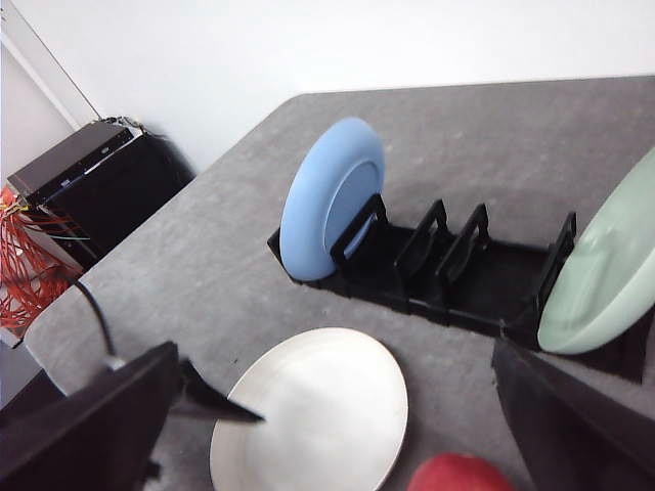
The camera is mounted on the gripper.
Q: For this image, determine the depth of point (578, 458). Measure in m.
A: 0.087 m.
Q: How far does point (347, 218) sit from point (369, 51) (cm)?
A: 51.8 cm.
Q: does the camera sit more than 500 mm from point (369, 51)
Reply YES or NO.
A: YES.
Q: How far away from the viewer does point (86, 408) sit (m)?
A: 0.086 m.
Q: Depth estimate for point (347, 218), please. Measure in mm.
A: 529 mm.
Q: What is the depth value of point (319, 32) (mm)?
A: 946 mm.
